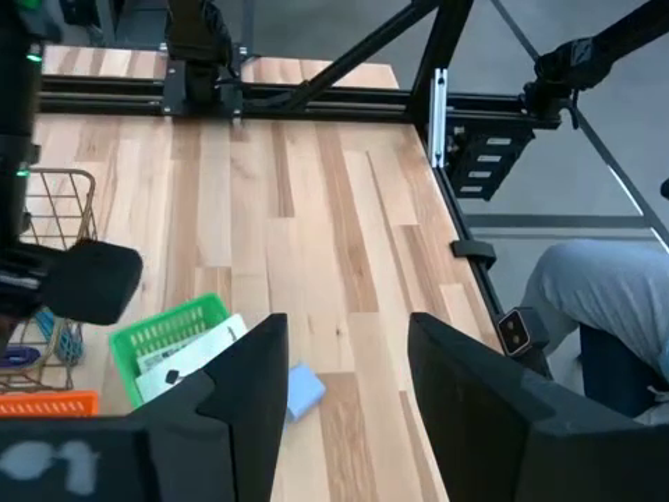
### checking depth order, the spot at pixel x=378, y=166 or the spot at pixel x=545, y=39 nearer the camera?
the spot at pixel x=378, y=166

### Is the spot at pixel x=81, y=338 nearer to the point the photo was taken from than the spot at pixel x=177, y=96? Answer yes or no.
yes

### does the spot at pixel x=587, y=202 sit further than 400 centimeters away from the lens
Answer yes or no.
no

### How far does the spot at pixel x=453, y=126 lie from the point of view of this shot?
~83.1 centimeters

### 100 centimeters — is the spot at pixel x=181, y=286 closer than that to the camera? Answer yes or no.
yes

